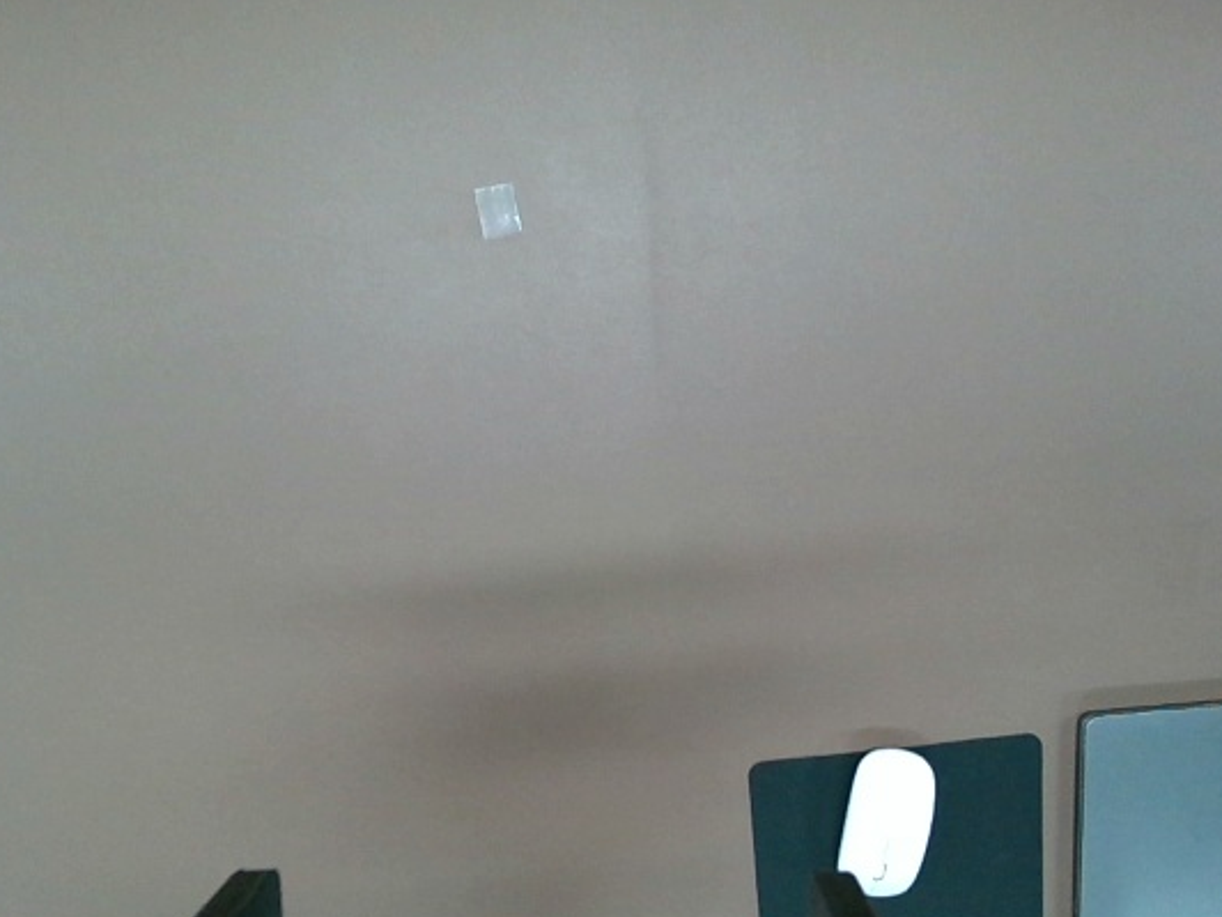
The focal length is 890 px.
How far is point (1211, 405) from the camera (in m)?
0.572
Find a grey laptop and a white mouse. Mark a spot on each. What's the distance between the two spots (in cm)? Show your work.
Grey laptop: pixel (1200, 798), depth ~ 62.3 cm
White mouse: pixel (894, 791), depth ~ 61.2 cm
Difference in the image plane ~ 22.1 cm
Depth difference = 62.3 - 61.2 = 1.1 cm
Distance = sqrt(difference in the image plane**2 + depth difference**2) = sqrt(22.1**2 + 1.1**2) = 22.1 cm
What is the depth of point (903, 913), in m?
0.646
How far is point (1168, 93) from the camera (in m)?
0.532
